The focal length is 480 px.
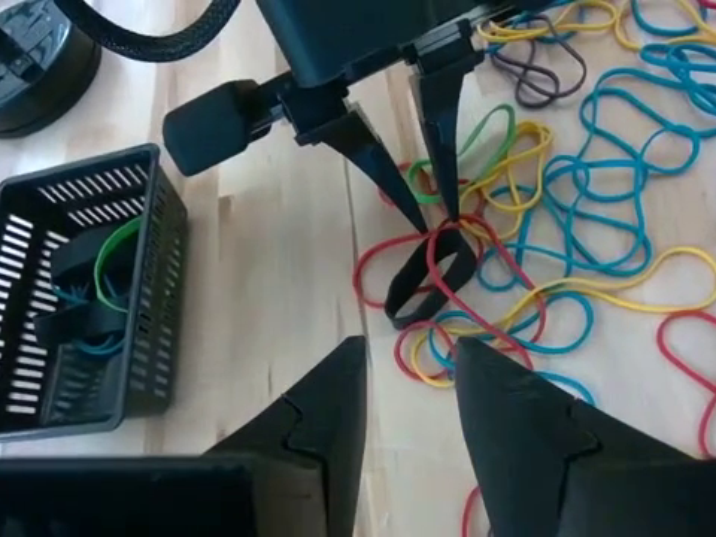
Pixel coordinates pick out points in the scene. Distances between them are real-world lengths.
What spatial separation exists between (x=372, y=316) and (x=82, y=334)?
16.9 centimetres

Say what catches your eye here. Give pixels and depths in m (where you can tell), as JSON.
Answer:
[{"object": "green band", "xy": [111, 261]}, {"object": "bin", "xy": [49, 306], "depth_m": 0.301}]

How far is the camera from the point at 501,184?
0.262 m

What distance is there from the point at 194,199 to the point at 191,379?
0.390ft

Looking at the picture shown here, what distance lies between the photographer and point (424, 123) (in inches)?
8.31

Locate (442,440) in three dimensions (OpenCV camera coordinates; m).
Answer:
(0.039, 0.080, 0.221)

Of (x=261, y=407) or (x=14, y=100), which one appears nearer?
(x=261, y=407)

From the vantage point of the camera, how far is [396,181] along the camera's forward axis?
22.6 centimetres

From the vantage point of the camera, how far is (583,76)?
268mm

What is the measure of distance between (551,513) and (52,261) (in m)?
0.322

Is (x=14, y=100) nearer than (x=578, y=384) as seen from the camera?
No

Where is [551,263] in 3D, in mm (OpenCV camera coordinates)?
(96, -3, 238)

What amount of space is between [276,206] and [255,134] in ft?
0.274

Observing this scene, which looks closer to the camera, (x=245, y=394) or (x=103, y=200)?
(x=245, y=394)

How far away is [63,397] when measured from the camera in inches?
11.17

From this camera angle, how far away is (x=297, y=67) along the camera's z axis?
0.484 ft

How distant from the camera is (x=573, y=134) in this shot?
262mm

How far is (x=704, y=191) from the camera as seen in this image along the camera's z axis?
0.231 m
